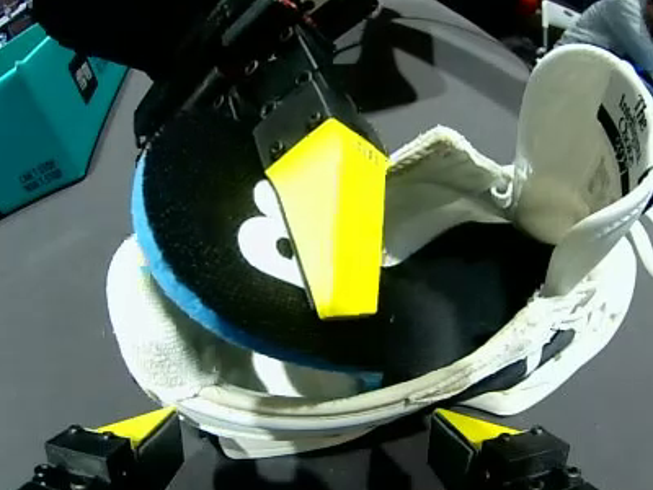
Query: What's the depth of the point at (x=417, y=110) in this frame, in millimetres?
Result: 319 millimetres
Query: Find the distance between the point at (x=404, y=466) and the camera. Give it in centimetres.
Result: 14.9 centimetres
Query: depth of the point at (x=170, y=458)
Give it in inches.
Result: 3.5 inches
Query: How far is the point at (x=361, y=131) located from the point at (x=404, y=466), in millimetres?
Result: 161 millimetres
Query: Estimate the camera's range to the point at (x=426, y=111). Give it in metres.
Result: 0.318 metres
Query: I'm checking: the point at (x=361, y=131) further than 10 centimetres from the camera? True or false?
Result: False
